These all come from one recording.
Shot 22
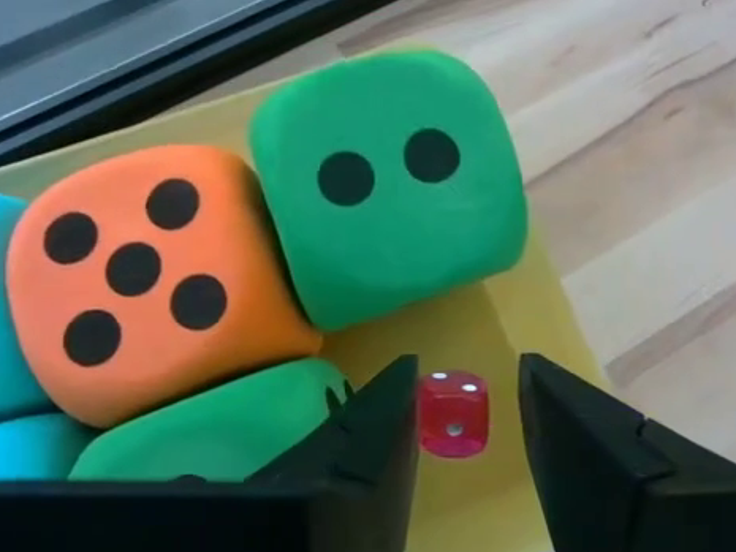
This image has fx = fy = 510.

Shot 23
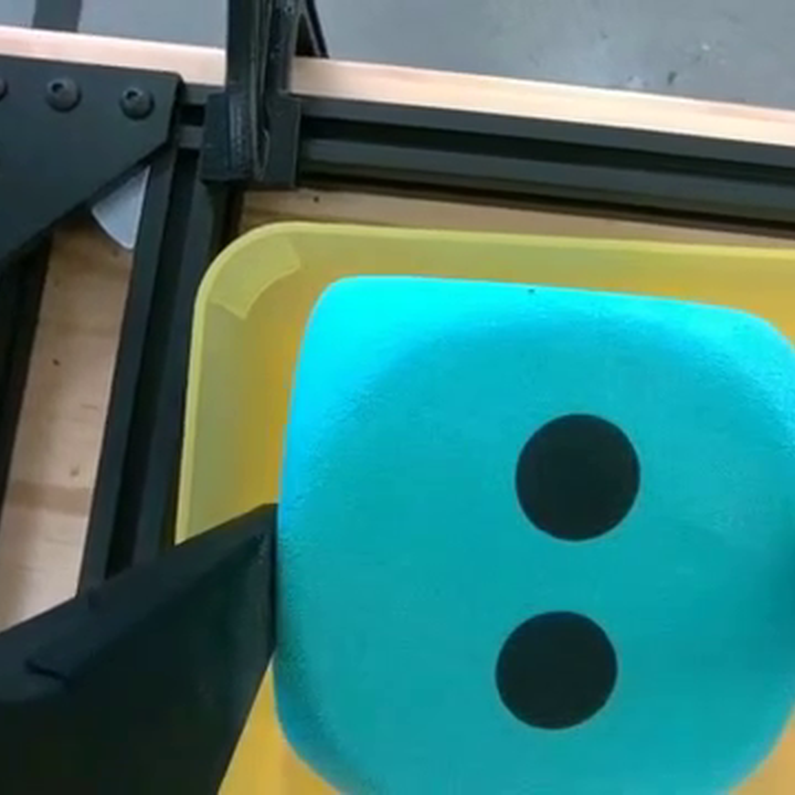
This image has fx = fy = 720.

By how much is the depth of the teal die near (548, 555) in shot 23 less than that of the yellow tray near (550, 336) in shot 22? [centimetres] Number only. 14.0
